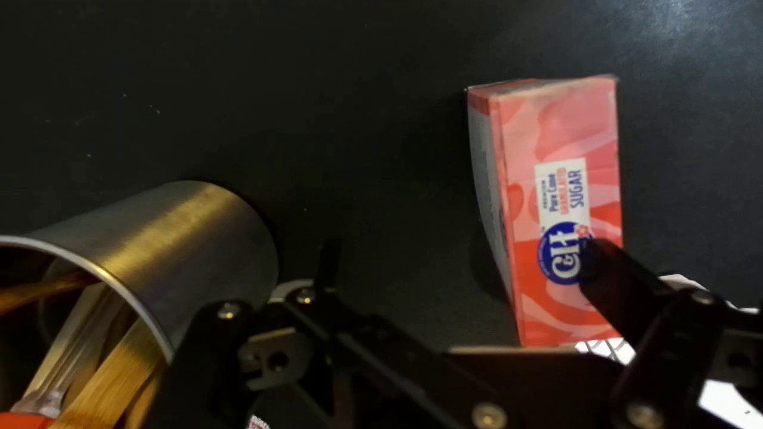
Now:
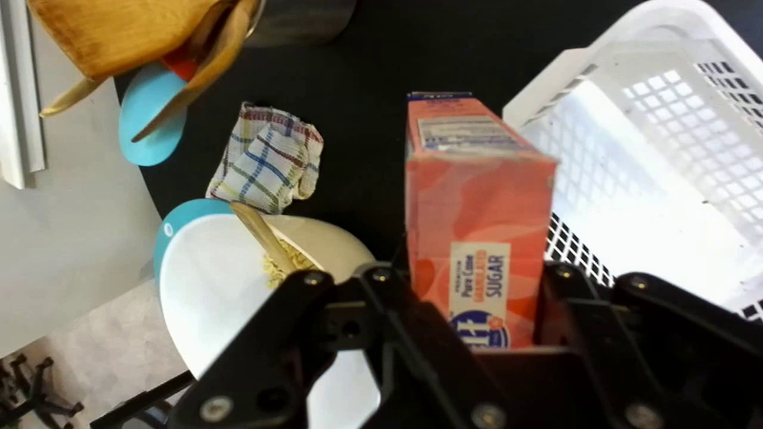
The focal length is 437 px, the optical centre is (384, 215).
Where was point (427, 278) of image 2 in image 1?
moved
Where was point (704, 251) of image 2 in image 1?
out of view
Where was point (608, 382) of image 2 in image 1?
on the gripper
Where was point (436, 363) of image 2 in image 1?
on the gripper
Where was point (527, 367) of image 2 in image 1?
on the gripper
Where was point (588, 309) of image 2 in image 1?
on the gripper
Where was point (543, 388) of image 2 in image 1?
on the gripper
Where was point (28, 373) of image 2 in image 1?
out of view
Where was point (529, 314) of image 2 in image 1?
moved
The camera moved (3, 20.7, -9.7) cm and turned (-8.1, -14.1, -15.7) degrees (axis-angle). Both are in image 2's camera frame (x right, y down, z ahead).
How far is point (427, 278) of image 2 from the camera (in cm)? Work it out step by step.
Match in image 1: it moved, so can't triangulate
Estimated depth ≈ 13.4 cm
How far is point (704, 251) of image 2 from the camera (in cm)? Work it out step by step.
Match in image 1: out of view, so can't triangulate
Estimated depth ≈ 40.6 cm
